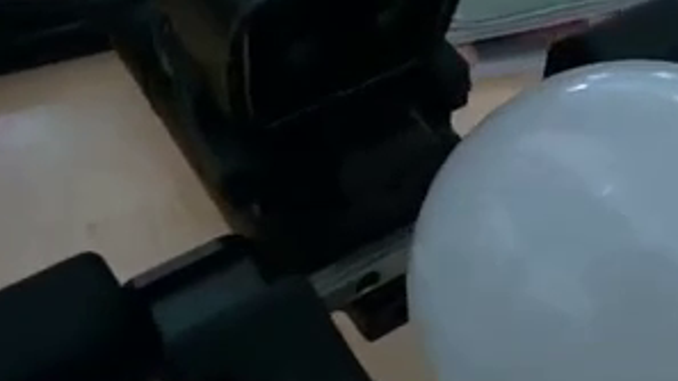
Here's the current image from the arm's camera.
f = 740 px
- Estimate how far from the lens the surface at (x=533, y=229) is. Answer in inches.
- 3.2 inches from the camera.
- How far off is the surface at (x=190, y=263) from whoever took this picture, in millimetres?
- Approximately 149 millimetres.
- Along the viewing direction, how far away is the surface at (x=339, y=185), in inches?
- Estimated at 6.5 inches.
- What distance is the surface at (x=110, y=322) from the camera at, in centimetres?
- Estimated at 13.9 centimetres.
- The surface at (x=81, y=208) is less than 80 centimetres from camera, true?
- yes
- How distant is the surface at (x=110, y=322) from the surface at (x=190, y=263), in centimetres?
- I'd say 1.8 centimetres.
